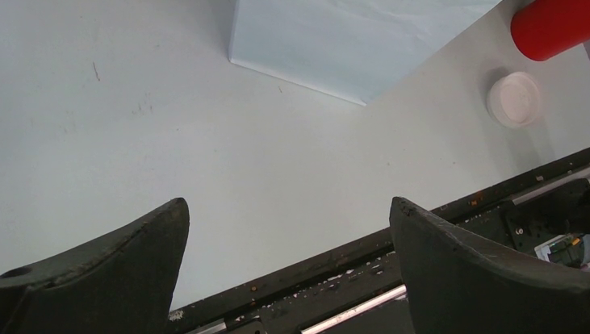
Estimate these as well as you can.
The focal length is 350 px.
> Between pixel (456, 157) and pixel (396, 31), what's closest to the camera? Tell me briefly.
Weighing pixel (456, 157) against pixel (396, 31) for camera distance, the nearer is pixel (396, 31).
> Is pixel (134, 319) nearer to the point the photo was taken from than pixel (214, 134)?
Yes
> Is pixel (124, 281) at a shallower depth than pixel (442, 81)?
Yes
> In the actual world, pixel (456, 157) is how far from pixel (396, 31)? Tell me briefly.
In the real scene, pixel (456, 157) and pixel (396, 31) are separated by 11.8 in, point to point.
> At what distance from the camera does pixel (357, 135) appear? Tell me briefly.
The distance between the lens and pixel (357, 135) is 20.4 in.
